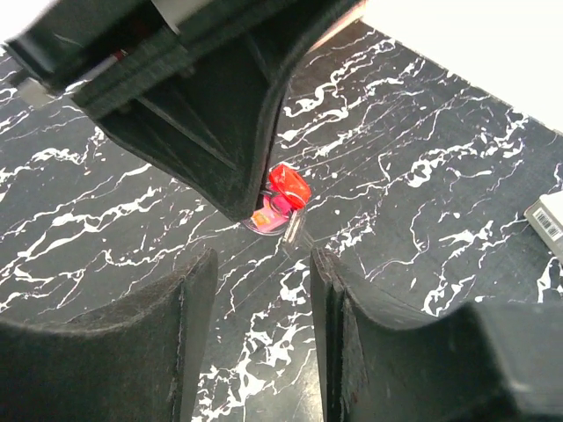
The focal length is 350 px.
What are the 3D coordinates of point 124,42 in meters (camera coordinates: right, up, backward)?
(-0.046, 0.050, -0.100)

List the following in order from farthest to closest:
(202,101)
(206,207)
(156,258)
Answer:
(206,207)
(156,258)
(202,101)

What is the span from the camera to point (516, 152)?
40.8cm

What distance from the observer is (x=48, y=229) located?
1.186ft

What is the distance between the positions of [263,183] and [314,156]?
0.266 m

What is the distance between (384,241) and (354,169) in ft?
0.312

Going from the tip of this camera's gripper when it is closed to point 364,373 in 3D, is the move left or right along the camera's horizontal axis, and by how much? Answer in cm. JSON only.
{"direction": "right", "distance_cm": 2.3}

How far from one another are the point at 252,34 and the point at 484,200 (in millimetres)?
362

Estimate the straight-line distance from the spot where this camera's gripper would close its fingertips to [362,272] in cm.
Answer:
20.5

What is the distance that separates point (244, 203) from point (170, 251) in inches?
8.62

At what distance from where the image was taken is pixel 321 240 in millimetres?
350

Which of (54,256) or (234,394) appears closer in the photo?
(234,394)

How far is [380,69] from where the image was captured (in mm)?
492

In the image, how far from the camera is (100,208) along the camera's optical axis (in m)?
0.374

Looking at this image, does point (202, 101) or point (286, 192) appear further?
point (286, 192)

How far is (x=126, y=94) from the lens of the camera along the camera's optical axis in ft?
0.337

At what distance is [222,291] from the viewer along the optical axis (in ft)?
1.063

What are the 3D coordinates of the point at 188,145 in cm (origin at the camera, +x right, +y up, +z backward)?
(-3.6, 2.7, -13.3)

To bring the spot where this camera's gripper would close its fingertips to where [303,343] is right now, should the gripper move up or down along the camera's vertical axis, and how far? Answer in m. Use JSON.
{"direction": "down", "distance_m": 0.095}

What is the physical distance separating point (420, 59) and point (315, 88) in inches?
6.69

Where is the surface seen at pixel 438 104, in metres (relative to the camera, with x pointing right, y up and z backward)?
(0.206, 0.145, -0.452)

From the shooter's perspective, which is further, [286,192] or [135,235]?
[135,235]

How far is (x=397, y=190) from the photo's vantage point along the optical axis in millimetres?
381

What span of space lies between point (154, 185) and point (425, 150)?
318mm

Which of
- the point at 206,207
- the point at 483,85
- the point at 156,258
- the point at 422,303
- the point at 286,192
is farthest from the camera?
the point at 483,85

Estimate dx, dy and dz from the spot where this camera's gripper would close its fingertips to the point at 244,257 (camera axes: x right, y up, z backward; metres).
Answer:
(-0.029, -0.025, -0.192)

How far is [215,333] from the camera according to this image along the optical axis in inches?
11.96
